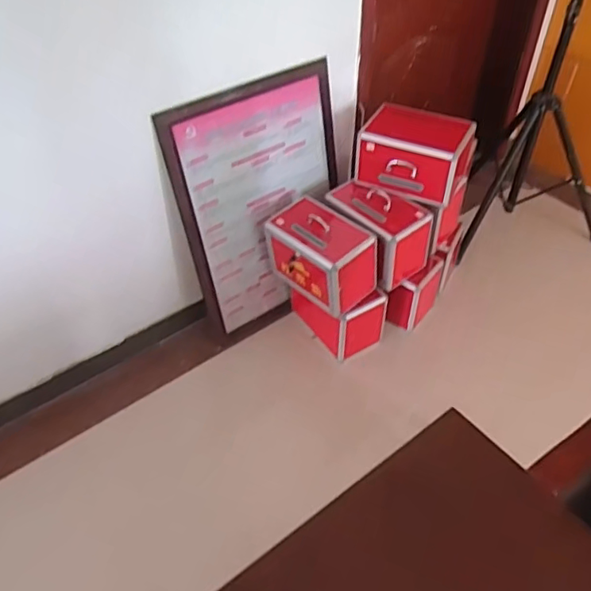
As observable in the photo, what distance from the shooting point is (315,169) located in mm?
1700

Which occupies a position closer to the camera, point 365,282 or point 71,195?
point 71,195

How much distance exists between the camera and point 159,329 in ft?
5.475

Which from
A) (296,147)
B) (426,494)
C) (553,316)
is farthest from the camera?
(553,316)

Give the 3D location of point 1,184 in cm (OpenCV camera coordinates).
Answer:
(-59.2, -22.3, 111.1)

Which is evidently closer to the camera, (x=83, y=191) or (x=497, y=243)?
(x=83, y=191)

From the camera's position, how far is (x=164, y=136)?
1391 millimetres

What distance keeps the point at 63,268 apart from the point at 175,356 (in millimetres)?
463

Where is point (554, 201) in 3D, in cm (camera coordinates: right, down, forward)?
(96.7, -35.1, 205.3)

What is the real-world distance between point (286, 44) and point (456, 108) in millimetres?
989

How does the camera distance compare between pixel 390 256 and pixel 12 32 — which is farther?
pixel 390 256

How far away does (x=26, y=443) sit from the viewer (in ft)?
4.971

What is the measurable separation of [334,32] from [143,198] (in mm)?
725

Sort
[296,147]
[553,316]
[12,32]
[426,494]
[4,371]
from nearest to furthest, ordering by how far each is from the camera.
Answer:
1. [426,494]
2. [12,32]
3. [4,371]
4. [296,147]
5. [553,316]

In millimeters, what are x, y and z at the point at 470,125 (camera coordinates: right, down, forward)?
(504, -488, 1586)

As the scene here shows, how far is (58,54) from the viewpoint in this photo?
113.3 cm

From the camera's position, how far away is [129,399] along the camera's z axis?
65.51 inches

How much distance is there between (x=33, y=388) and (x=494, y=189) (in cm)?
162.4

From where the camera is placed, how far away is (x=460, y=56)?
2161 millimetres

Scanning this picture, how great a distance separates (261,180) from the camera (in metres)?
1.622

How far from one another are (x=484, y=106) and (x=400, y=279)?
1.016 metres

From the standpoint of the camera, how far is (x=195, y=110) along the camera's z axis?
1.434 meters

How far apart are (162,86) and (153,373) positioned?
2.727 ft
